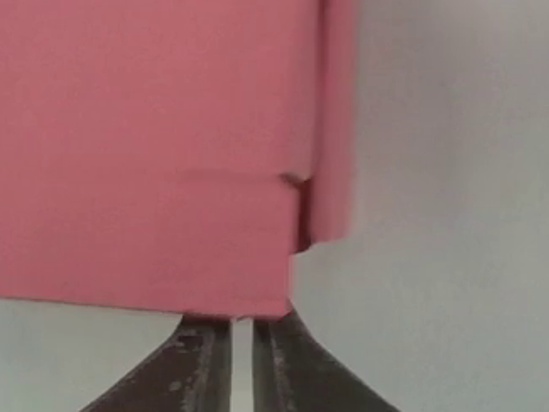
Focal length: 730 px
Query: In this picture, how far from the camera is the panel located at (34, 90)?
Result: 14.1 centimetres.
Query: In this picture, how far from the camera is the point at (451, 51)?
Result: 16.8 centimetres.
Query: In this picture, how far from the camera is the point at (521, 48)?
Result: 16.4 centimetres.
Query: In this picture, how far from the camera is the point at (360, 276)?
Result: 17.4 centimetres.
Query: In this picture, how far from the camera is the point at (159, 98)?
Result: 13.7 centimetres.
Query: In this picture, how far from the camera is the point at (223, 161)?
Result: 13.0 centimetres.
